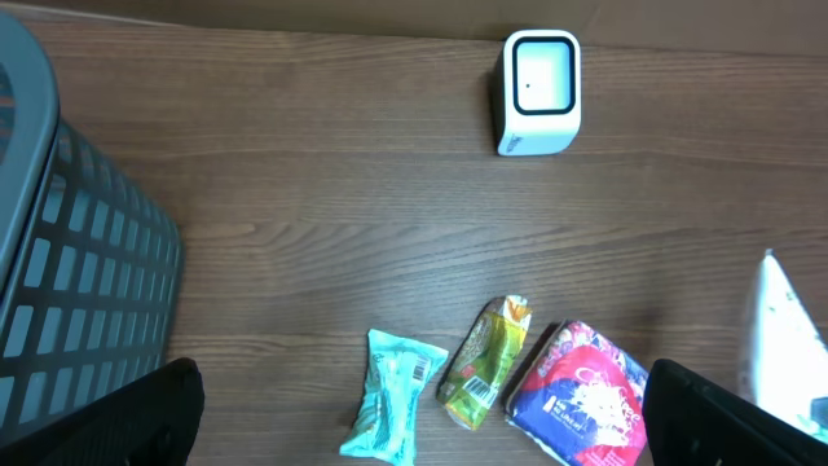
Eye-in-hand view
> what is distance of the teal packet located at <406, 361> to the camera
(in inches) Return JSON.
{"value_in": 17.0}
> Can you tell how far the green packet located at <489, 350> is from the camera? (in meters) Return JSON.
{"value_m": 0.423}
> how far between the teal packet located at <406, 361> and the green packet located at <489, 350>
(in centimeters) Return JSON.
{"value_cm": 8.5}
